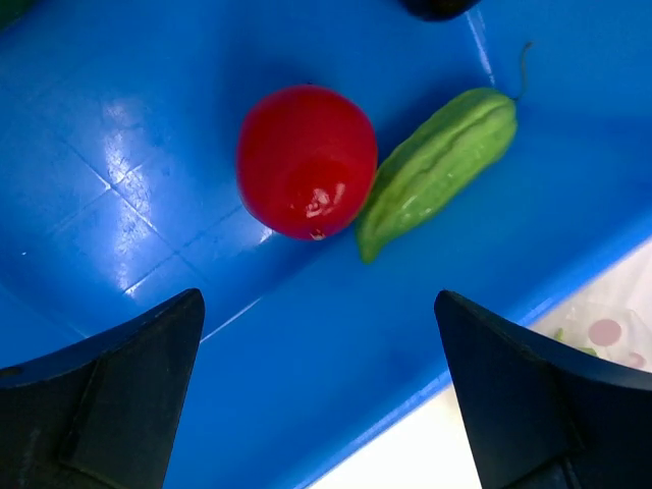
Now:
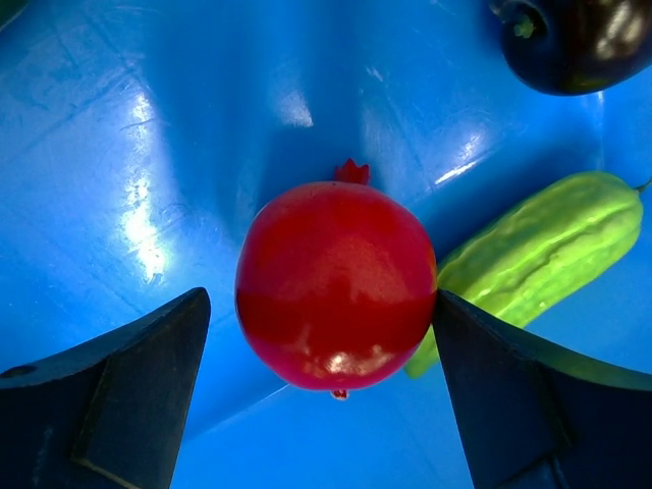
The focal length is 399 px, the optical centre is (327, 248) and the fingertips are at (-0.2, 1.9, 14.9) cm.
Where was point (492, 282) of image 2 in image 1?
[413, 167]
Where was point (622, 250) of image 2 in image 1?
[506, 138]
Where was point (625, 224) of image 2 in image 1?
[502, 116]
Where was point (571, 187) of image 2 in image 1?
[464, 97]
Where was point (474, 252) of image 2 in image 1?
[400, 150]
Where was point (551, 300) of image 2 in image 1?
[460, 179]
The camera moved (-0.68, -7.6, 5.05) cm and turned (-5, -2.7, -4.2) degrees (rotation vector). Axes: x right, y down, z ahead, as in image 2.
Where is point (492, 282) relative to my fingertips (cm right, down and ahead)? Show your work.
Same point in image 1: (413, 167)
Lens distortion: small
With the camera's turn undone = (413, 167) rotated by (5, 2.7, 4.2) degrees = (442, 136)
Disparity in y = 136 - 282 = -146 px
Pixels from centre = 136 - 248 = -112 px
Depth = (focal length * move down - pixels from centre * move ahead) / disparity = (399 * (-7.6) - (-112) * 5.05) / (-146) = (-3032.4 - (-565.6)) / (-146) = -2466.8 / (-146) = 16.9 cm
Right of the camera = (x - centre x) * depth / focal length = (492 - 327) * 16.9 / 399 = 7.0 cm
Down from the camera = (y - centre y) * depth / focal length = (282 - 248) * 16.9 / 399 = 1.4 cm
From the fingertips = (right, down, depth) - fingertips = (7.0, 1.4, 16.9) - (-0.2, 1.9, 14.9) = (7.2, -0.5, 2.0) cm
Between the fingers? no
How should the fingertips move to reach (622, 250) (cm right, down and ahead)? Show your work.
Same point in image 1: (506, 138)
Lens distortion: small
With the camera's turn undone = (506, 138) rotated by (5, 2.7, 4.2) degrees = (544, 111)
Disparity in y = 111 - 250 = -139 px
Pixels from centre = 111 - 248 = -137 px
Depth = (focal length * move down - pixels from centre * move ahead) / disparity = (399 * (-7.6) - (-137) * 5.05) / (-139) = (-3032.4 - (-691.85)) / (-139) = -2340.55 / (-139) = 16.8 cm
Right of the camera: about 12.6 cm
Down from the camera: about 0.1 cm
From the fingertips = (right, down, depth) - fingertips = (12.6, 0.1, 16.8) - (-0.2, 1.9, 14.9) = (12.8, -1.8, 1.9) cm
Between the fingers? no
